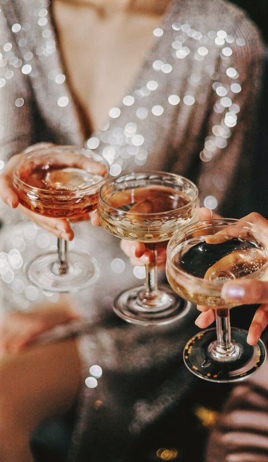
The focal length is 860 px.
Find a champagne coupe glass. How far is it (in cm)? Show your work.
Location: (149, 226)
Endpoints: (146, 172), (149, 323)
Span in the image = sqrt((149 - 146)^2 + (323 - 172)^2) = 151 px
Actual span: about 14.2 cm
Distance = focal length * actual span / span in the image = 860 * 14.2 / 151 = 80.9 cm
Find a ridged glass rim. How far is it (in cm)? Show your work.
Location: (146, 174)
Endpoints: (100, 191), (198, 192)
Span in the image = sqrt((198 - 100)^2 + (192 - 191)^2) = 98 px
Actual span: about 9.4 cm
Distance = focal length * actual span / span in the image = 860 * 9.4 / 98 = 82.5 cm
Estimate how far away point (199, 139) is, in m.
1.169
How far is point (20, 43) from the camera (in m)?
1.171
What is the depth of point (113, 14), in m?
1.178
